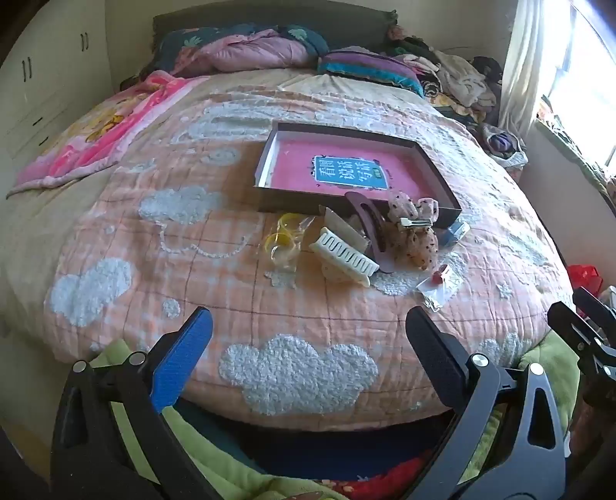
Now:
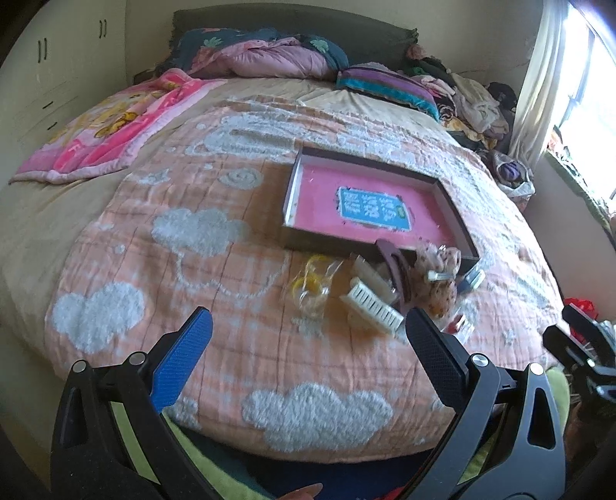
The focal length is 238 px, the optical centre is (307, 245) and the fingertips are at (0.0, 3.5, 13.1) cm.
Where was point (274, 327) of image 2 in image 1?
[248, 282]
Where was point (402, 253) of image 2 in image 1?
[373, 203]
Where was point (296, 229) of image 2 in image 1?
[266, 188]
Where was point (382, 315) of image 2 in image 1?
[355, 262]
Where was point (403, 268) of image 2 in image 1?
[375, 218]
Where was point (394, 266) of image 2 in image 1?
[365, 216]
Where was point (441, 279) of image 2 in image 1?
[416, 225]
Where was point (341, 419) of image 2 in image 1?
[321, 376]
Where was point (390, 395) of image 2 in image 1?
[373, 349]
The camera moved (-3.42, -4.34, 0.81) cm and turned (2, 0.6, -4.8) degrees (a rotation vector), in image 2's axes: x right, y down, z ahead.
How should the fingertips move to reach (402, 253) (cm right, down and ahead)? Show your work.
In image 1: (373, 203)
Lens distortion: small
Without the rotation = (373, 203) rotated by (-2, -0.6, 4.8) degrees = (373, 217)
Shift in y = 217 - 253 = -36 px
Pixels from centre = 217 - 245 = -28 px
Depth = (focal length * move down - pixels from centre * move ahead) / shift = (238 * (-4.34) - (-28) * 0.81) / (-36) = (-1032.92 - (-22.68)) / (-36) = -1010.24 / (-36) = 28.1 cm
Right of the camera: about 11.9 cm
Down from the camera: about 1.0 cm
From the fingertips = (right, down, depth) - fingertips = (11.9, 1.0, 28.1) - (0.0, 3.5, 13.1) = (11.9, -2.5, 15.0) cm
Between the fingers? no
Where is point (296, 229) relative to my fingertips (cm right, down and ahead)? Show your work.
In image 1: (266, 188)
Lens distortion: small
Without the rotation = (266, 188) rotated by (-2, -0.6, 4.8) degrees = (268, 193)
Shift in y = 193 - 229 = -36 px
Pixels from centre = 193 - 245 = -52 px
Depth = (focal length * move down - pixels from centre * move ahead) / shift = (238 * (-4.34) - (-52) * 0.81) / (-36) = (-1032.92 - (-42.12)) / (-36) = -990.8 / (-36) = 27.5 cm
Right of the camera = (x - centre x) * depth / focal length = (296 - 307) * 27.5 / 238 = -1.3 cm
Down from the camera = (y - centre y) * depth / focal length = (229 - 245) * 27.5 / 238 = -1.8 cm
From the fingertips = (right, down, depth) - fingertips = (-1.3, -1.8, 27.5) - (0.0, 3.5, 13.1) = (-1.3, -5.3, 14.4) cm
Between the fingers? no
